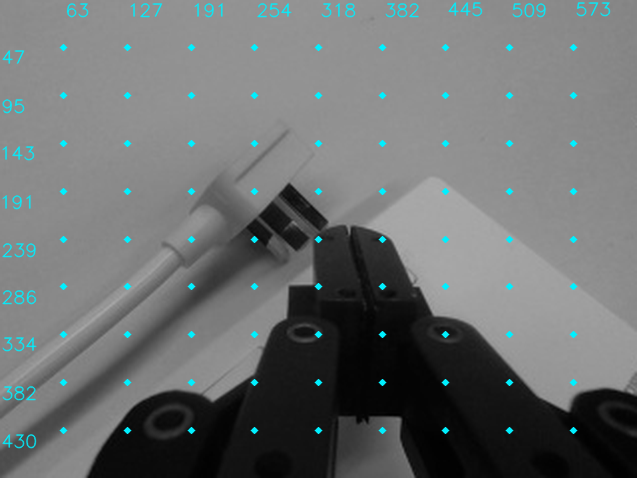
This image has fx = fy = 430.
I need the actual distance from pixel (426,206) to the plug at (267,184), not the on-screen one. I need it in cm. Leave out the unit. 5.0
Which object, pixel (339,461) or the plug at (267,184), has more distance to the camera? plug at (267,184)
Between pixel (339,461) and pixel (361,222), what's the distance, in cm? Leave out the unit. 9.2
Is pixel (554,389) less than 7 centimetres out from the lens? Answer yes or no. no
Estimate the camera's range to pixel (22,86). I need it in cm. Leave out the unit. 18.6
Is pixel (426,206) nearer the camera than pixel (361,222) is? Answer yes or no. yes
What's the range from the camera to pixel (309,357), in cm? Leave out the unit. 6.6
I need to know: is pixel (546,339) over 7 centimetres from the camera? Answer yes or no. yes
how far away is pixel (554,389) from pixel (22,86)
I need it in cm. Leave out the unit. 22.9
